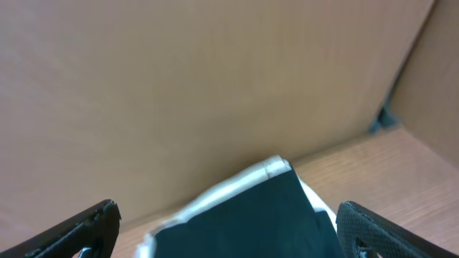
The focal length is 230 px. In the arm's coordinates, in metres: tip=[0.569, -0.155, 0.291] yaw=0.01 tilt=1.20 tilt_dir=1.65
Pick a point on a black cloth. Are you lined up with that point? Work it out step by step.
Black cloth: pixel (265, 224)
Where the gripper would land, going straight down: below the picture
Error right in the picture ≈ 0.014 m
Error up in the picture ≈ 0.066 m
Picture right, in the arm's axes = (cos(yaw), sin(yaw)) = (cos(0.01), sin(0.01)) = (1.000, 0.010)
Picture up, in the arm's axes = (-sin(yaw), cos(yaw)) = (-0.010, 1.000)
Move = error right × picture right + error up × picture up = 0.014 × (1.000, 0.010) + 0.066 × (-0.010, 1.000) = (0.013, 0.066) m
Target = tip + move = (0.569, -0.155) + (0.013, 0.066) = (0.582, -0.089) m
Distance to move = √(0.013² + 0.066²) = 0.067 m
Lined up (within 0.02 m)? 0.067 ≥ 0.02, so no
